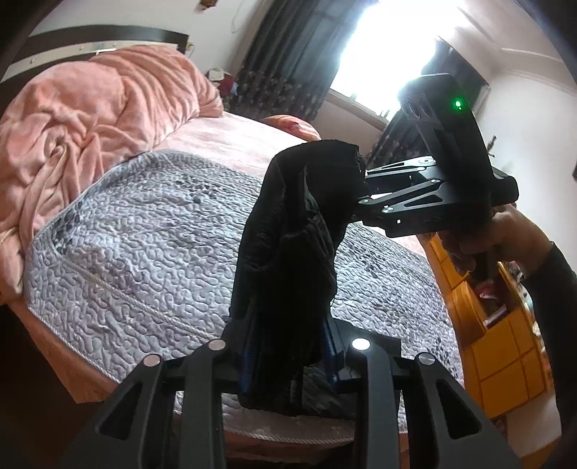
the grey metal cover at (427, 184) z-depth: not visible
